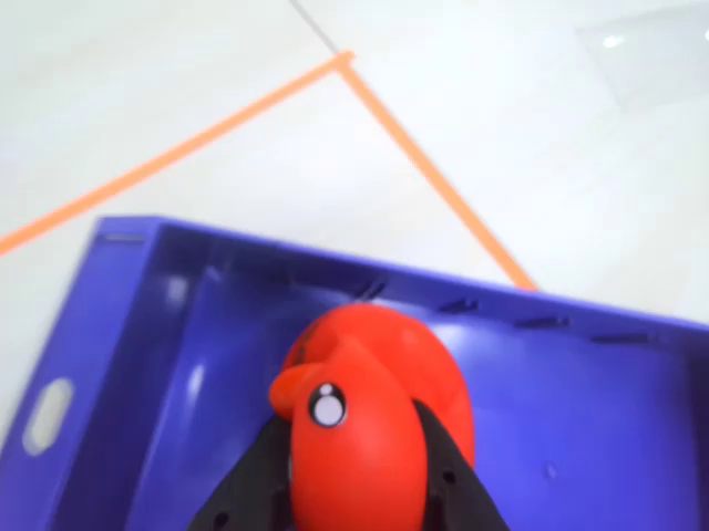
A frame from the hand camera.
Operator: Which of the two, the point at (37, 158) or the point at (245, 82), is further from the camera?
Robot: point at (245, 82)
Operator: Could you estimate how far the point at (312, 32) is from the camera? [inches] Leave out the unit.
Robot: 11.3
Operator: Measure the point at (43, 270) to the point at (409, 188), straight line. [inches] Leave out the unit.
Robot: 8.2
